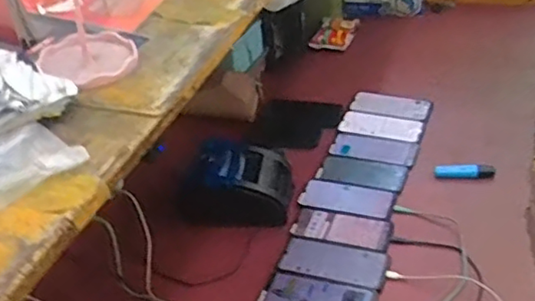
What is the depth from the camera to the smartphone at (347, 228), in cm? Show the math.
Edge pixels: (294, 222), (391, 237)
Actual size across the view: about 16.3 cm
Size in pixels = sqrt((391 - 294)^2 + (237 - 222)^2) = 98 px
Focal length: about 610 px
Distance = focal length * actual size / size in pixels = 610 * 16.3 / 98 = 101.5 cm
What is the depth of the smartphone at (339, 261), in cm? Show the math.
Edge pixels: (283, 254), (386, 273)
Actual size across the view: about 16.5 cm
Size in pixels = sqrt((386 - 283)^2 + (273 - 254)^2) = 105 px
Distance = focal length * actual size / size in pixels = 610 * 16.5 / 105 = 95.9 cm
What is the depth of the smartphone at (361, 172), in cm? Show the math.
Edge pixels: (321, 165), (406, 180)
Actual size across the view: about 16.0 cm
Size in pixels = sqrt((406 - 321)^2 + (180 - 165)^2) = 86 px
Distance = focal length * actual size / size in pixels = 610 * 16.0 / 86 = 113.5 cm
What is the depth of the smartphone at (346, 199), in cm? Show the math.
Edge pixels: (302, 192), (393, 207)
Actual size across the view: about 16.2 cm
Size in pixels = sqrt((393 - 302)^2 + (207 - 192)^2) = 92 px
Distance = focal length * actual size / size in pixels = 610 * 16.2 / 92 = 107.4 cm
